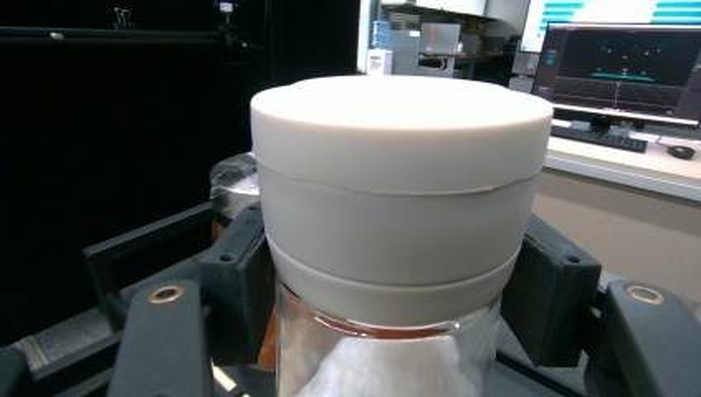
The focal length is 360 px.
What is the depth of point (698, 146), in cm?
140.5
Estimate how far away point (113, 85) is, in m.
1.094
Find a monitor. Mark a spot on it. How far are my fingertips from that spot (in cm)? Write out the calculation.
Where the fingertips would meet: at (378, 219), depth ≈ 11.2 cm
Monitor: at (622, 68), depth ≈ 146.6 cm
Ahead = object depth − fingertip depth = 146.6 − 11.2 = 135.4 cm
Right of the fingertips ≈ 111.2 cm
Down from the fingertips ≈ -54.0 cm
Total distance = √(ahead² + right² + down²) = √(135.4² + 111.2² + (-54.0)²) = 183.3 cm
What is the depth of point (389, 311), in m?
0.065
